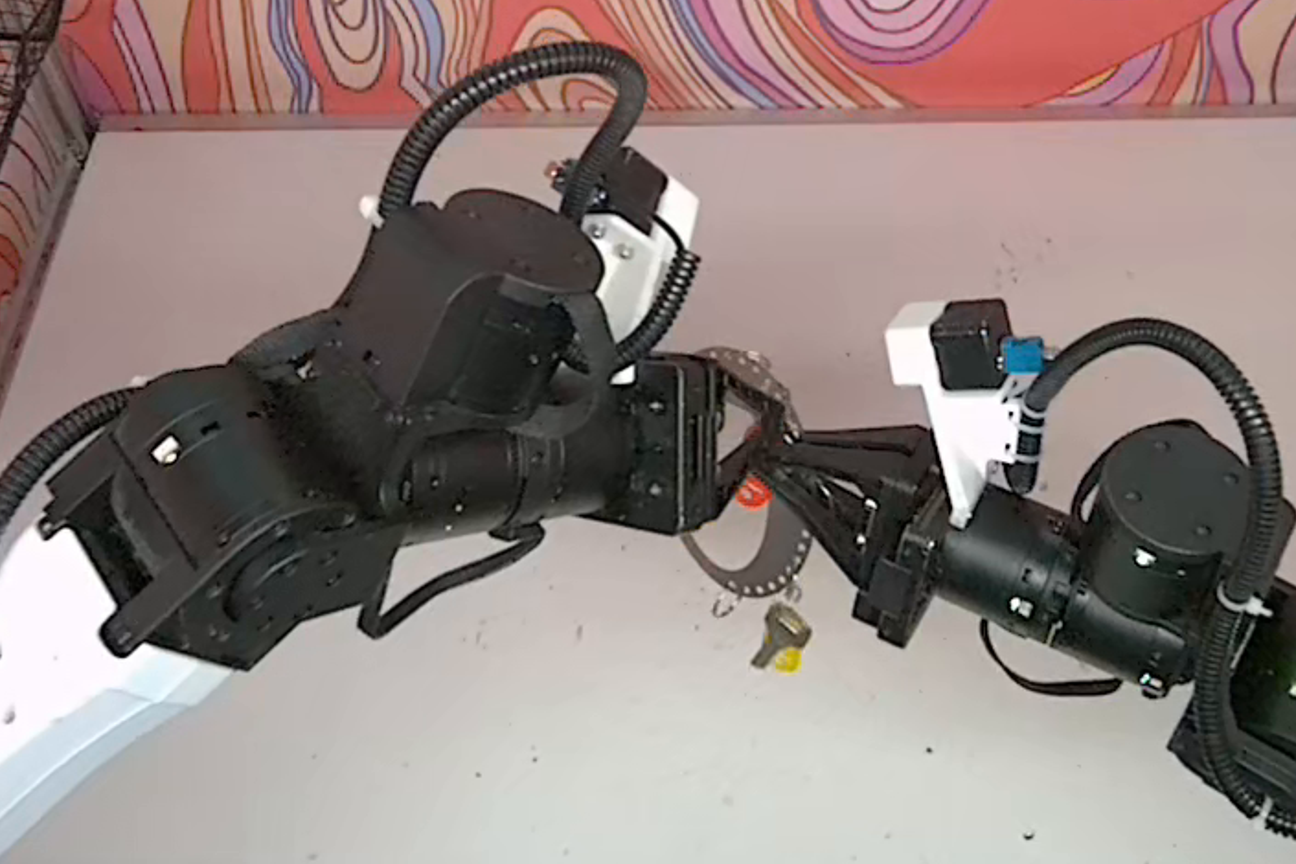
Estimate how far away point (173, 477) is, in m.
0.400
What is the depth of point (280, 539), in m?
0.392
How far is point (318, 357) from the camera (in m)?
0.441
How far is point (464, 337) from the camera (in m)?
0.419
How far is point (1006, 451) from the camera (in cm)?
58.1
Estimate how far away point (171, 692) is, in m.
0.402
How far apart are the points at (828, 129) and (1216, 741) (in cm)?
83.3
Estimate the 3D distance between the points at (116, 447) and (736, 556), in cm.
34.5
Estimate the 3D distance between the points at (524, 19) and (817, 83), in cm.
28.0
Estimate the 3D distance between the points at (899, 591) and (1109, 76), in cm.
82.3
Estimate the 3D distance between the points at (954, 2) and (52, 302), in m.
0.812
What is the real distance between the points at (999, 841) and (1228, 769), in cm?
35.6
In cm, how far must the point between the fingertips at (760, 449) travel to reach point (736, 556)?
6.3
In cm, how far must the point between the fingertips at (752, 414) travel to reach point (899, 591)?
9.9
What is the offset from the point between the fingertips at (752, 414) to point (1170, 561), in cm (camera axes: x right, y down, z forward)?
14.7, 4.1, -10.9
